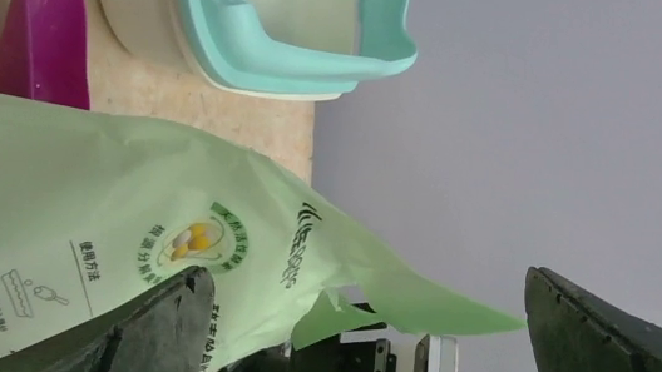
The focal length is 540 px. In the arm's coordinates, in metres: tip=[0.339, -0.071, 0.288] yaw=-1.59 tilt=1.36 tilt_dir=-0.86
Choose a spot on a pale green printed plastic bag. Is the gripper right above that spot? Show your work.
Pale green printed plastic bag: at (20, 208)
Going straight down, the gripper lands at: (40, 251)
Gap right in the image ~ -0.002 m
Gap up in the image ~ 0.014 m
Image right, in the arm's axes = (cos(yaw), sin(yaw)) = (cos(-1.59), sin(-1.59)) = (-0.019, -1.000)
Image up, in the arm's axes = (-sin(yaw), cos(yaw)) = (1.000, -0.019)
Move = gap right * image right + gap up * image up = -0.002 * (-0.019, -1.000) + 0.014 * (1.000, -0.019) = (0.014, 0.002) m
Goal = tip + move = (0.339, -0.071) + (0.014, 0.002) = (0.353, -0.069) m
Distance to move = sqrt(0.014**2 + 0.002**2) = 0.014 m
Lined up (within 0.02 m)? 0.014 < 0.02, so yes
